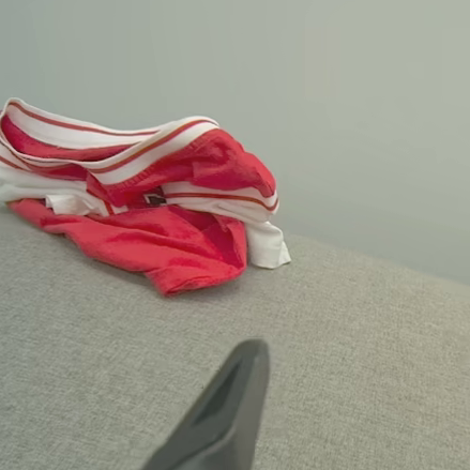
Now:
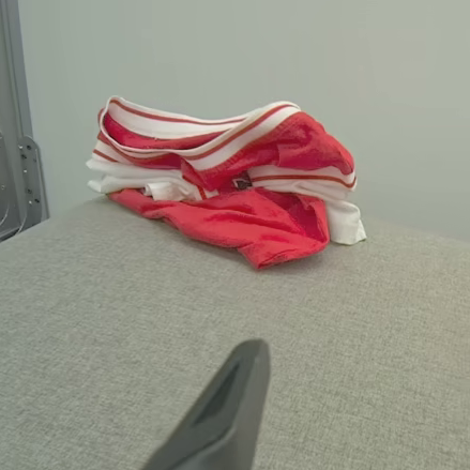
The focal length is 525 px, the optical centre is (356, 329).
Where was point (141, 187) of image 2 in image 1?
[42, 199]
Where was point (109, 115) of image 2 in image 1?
[8, 118]
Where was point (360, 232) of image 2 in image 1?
[283, 255]
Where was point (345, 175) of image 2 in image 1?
[265, 197]
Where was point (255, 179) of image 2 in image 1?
[169, 195]
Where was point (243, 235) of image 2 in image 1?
[151, 258]
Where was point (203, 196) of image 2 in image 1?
[110, 212]
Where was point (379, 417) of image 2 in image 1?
out of view
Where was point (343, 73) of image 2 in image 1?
[279, 81]
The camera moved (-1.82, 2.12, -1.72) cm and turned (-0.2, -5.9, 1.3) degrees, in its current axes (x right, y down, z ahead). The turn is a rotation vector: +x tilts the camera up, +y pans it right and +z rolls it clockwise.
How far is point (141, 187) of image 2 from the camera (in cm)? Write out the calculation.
In image 1: (42, 199)
Lens distortion: too large to triangulate
Estimated depth ≈ 40.7 cm
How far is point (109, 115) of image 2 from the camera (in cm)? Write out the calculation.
In image 1: (8, 118)
Lens distortion: too large to triangulate
Estimated depth ≈ 39.9 cm
